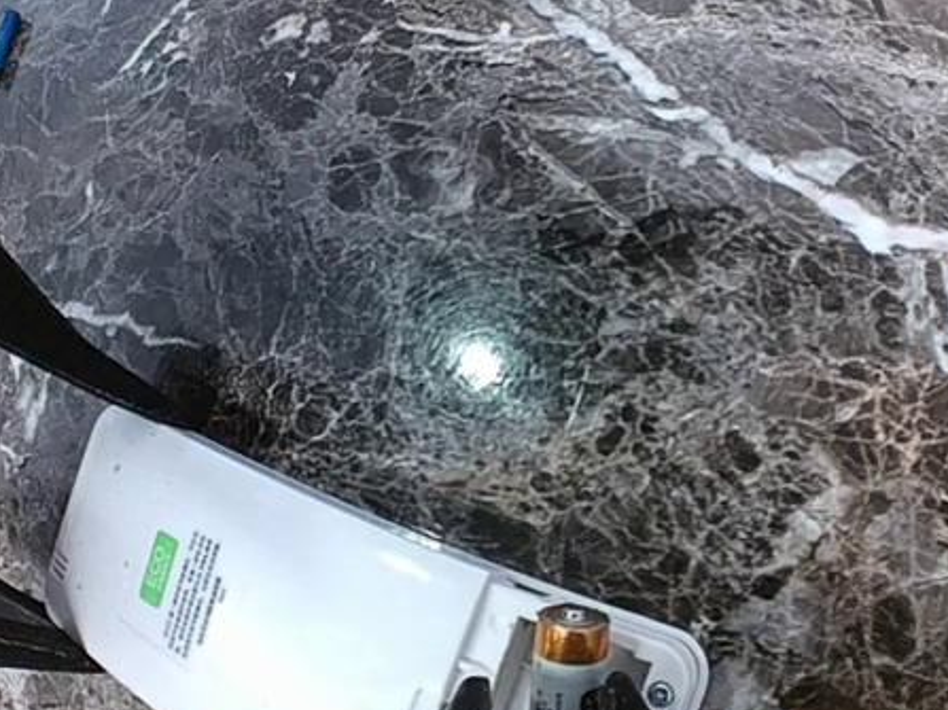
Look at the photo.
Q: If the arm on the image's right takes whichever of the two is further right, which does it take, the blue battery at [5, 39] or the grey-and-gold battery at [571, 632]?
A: the grey-and-gold battery
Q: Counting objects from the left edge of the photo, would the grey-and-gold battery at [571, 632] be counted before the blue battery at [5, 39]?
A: no
